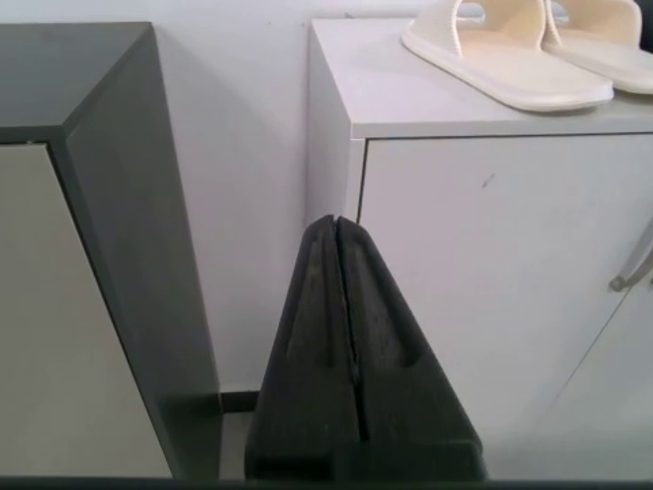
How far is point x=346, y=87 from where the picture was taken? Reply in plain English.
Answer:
Estimated at 34.8 centimeters.
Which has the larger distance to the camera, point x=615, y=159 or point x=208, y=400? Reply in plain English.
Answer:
That would be point x=208, y=400.
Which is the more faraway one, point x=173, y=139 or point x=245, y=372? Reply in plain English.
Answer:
Point x=245, y=372 lies farther out.
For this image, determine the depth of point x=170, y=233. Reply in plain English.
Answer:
It's 50.0 centimeters away.
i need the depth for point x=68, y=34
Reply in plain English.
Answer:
About 42.5 centimeters.
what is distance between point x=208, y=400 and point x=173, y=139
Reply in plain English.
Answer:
approx 41.3 centimeters
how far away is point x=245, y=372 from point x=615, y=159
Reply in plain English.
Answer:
I'd say 66.3 centimeters.
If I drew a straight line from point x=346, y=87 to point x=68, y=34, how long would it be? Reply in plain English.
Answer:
It comes to 29.4 centimeters.
